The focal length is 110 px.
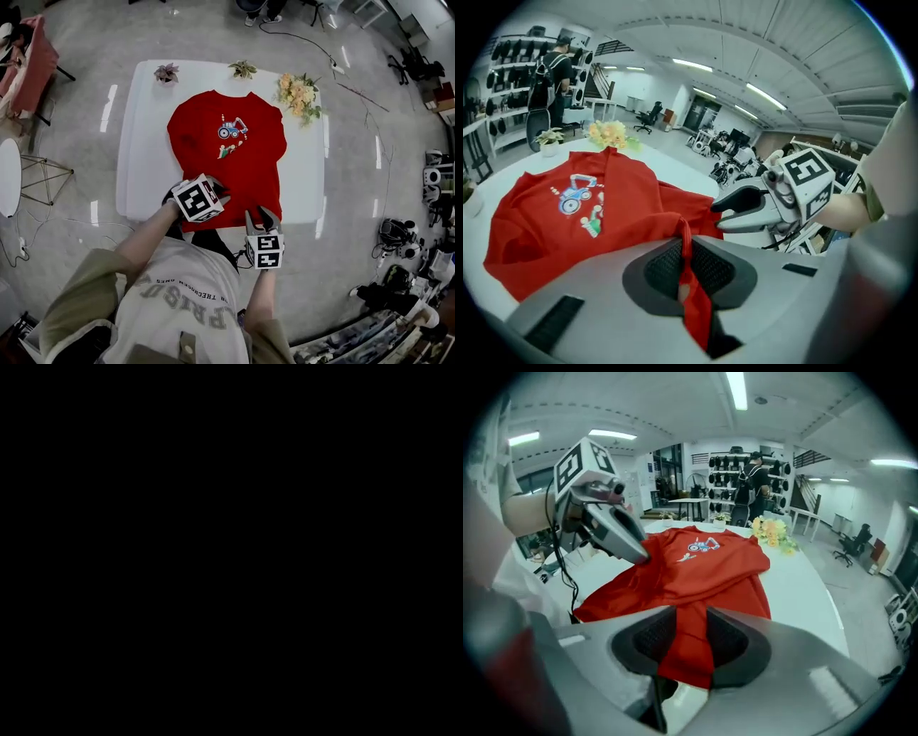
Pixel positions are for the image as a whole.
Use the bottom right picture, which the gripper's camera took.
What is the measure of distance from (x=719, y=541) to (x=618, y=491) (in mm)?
313

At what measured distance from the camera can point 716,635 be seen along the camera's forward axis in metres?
0.08

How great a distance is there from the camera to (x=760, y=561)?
0.837 feet

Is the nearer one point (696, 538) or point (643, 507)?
point (696, 538)

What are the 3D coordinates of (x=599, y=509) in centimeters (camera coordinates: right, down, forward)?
(-11.1, -5.5, 10.2)

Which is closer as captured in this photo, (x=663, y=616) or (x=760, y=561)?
(x=663, y=616)

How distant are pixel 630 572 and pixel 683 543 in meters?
0.20

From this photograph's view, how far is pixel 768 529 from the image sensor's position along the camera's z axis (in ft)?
1.25

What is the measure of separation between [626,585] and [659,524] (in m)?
0.47

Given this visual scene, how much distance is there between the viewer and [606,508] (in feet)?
0.38

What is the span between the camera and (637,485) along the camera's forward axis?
3.60 meters

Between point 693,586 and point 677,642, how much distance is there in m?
0.10

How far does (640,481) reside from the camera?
386.1cm

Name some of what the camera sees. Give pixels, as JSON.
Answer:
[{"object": "table", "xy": [797, 579]}]

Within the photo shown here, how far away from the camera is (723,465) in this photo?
217.5 cm

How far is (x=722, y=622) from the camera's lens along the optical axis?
0.07m

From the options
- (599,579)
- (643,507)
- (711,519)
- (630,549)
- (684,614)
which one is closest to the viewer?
(630,549)

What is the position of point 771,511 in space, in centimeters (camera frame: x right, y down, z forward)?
(160.7, -83.8, 172.3)
